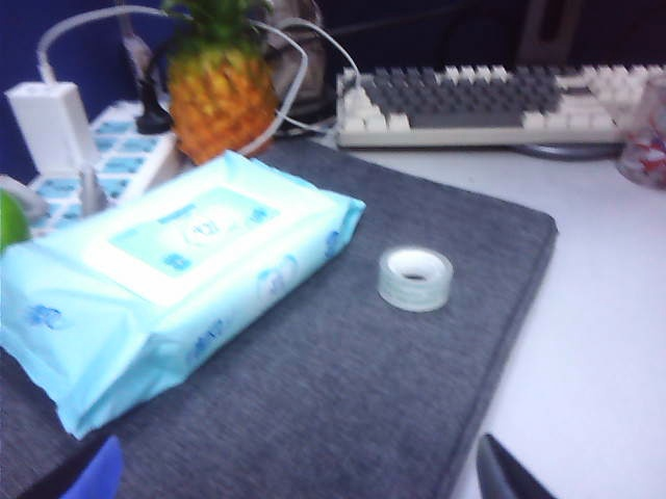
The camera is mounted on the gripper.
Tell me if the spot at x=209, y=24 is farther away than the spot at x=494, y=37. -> no
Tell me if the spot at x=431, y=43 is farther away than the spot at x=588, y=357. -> yes
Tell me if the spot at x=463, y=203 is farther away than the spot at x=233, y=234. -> yes
